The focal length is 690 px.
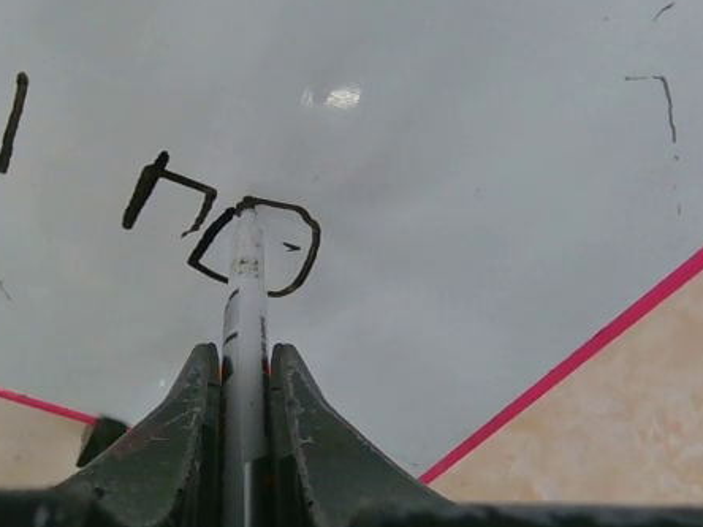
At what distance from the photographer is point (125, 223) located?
19.7 centimetres

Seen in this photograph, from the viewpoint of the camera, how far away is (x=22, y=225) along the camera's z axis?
0.650 feet

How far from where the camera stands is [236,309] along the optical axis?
0.490ft

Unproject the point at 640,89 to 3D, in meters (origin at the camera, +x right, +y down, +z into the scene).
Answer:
(0.065, -0.039, 0.163)

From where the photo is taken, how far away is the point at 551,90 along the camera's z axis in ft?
0.536

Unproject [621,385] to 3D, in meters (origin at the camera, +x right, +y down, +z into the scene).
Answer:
(0.144, 0.066, 0.386)

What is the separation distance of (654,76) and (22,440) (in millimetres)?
286

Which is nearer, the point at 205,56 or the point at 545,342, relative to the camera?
the point at 205,56

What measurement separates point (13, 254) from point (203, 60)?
0.098 m

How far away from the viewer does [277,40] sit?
0.155 m

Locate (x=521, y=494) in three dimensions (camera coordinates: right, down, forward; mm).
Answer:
(89, 123, 375)

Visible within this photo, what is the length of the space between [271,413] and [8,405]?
24.7cm

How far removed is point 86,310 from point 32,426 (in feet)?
0.356

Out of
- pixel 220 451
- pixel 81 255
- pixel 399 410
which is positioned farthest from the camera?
pixel 399 410

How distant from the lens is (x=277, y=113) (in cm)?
16.9

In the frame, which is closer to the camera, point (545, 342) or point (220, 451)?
point (220, 451)

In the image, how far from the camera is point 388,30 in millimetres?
153

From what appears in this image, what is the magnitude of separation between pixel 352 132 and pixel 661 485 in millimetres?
324

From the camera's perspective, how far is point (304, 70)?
0.160m

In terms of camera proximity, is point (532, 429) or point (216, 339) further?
point (532, 429)

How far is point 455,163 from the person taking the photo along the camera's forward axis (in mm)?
179

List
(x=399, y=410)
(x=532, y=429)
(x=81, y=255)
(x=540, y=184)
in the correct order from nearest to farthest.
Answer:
(x=540, y=184), (x=81, y=255), (x=399, y=410), (x=532, y=429)

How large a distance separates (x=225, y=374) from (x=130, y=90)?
0.086m
